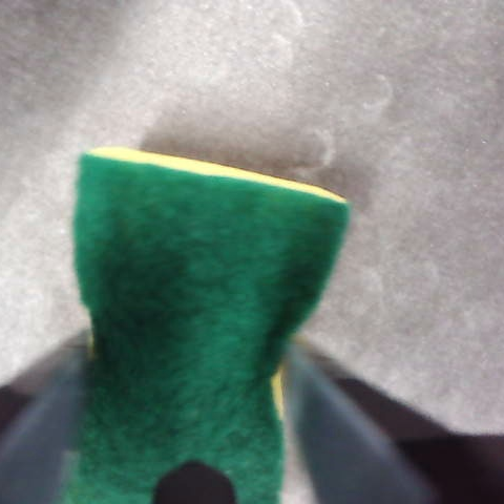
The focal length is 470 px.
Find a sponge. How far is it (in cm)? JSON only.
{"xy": [205, 259], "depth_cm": 11.5}
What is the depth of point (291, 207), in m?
0.117
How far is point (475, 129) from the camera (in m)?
0.136
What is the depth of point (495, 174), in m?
0.136
